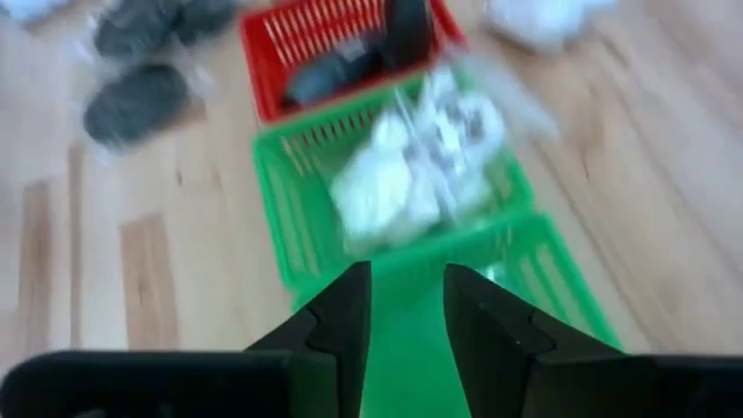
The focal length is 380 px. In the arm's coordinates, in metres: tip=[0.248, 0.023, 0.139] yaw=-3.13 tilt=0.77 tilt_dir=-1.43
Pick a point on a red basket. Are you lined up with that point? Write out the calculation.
Red basket: at (290, 33)
Going straight down, the gripper lands at: (418, 328)
Gap right in the image ≈ -0.095 m
Gap up in the image ≈ 0.238 m
Image right, in the arm's axes = (cos(yaw), sin(yaw)) = (cos(-3.13), sin(-3.13)) = (-1.000, -0.012)
Image up, in the arm's axes = (-sin(yaw), cos(yaw)) = (0.012, -1.000)
Move = gap right × image right + gap up × image up = -0.095 × (-1.000, -0.012) + 0.238 × (0.012, -1.000) = (0.098, -0.237) m
Target = tip + move = (0.248, 0.023) + (0.098, -0.237) = (0.346, -0.214) m
Distance to move = √(0.098² + (-0.237)²) = 0.256 m
Lined up (within 0.02 m)? 0.256 ≥ 0.02, so no
